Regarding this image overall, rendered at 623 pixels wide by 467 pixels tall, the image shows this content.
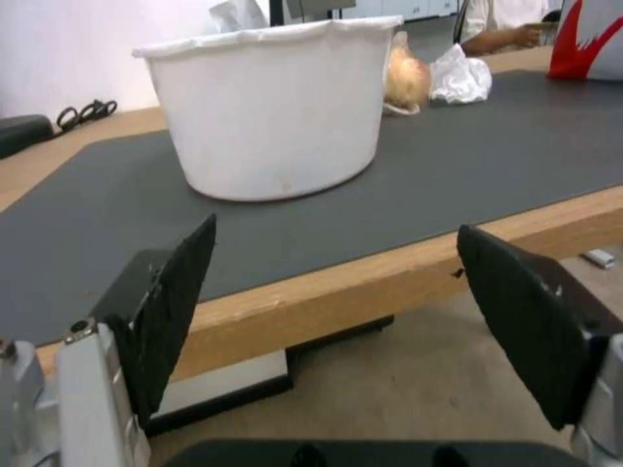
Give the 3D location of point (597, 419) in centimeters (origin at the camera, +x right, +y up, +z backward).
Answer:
(6.5, -3.1, -7.1)

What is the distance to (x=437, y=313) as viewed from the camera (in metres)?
1.299

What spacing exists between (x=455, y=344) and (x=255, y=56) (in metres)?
1.199

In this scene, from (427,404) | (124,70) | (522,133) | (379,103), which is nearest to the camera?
(379,103)

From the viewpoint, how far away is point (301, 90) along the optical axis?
20.9cm

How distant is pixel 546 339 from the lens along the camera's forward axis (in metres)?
0.082

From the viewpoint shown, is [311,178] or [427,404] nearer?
[311,178]

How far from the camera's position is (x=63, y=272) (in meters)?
0.195

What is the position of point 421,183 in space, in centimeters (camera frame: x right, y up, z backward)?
(8.8, 3.1, -25.1)

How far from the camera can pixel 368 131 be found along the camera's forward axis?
0.853ft

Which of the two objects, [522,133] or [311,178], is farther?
[522,133]

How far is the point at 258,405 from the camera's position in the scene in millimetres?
1050

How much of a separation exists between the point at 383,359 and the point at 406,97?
2.908ft

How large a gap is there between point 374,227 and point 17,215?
30.8 centimetres

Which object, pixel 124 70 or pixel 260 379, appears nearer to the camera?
pixel 124 70

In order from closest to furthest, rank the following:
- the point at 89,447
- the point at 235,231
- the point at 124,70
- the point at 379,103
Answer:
the point at 89,447 → the point at 235,231 → the point at 379,103 → the point at 124,70

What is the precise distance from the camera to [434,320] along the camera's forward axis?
49.97 inches

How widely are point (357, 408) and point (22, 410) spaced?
3.441ft

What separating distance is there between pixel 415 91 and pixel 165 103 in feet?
1.025

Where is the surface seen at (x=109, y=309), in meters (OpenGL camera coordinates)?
(-0.051, -0.014, -0.079)

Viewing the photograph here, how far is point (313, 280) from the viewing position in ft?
0.570

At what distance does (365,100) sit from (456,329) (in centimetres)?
117.3

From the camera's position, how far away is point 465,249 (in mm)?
117
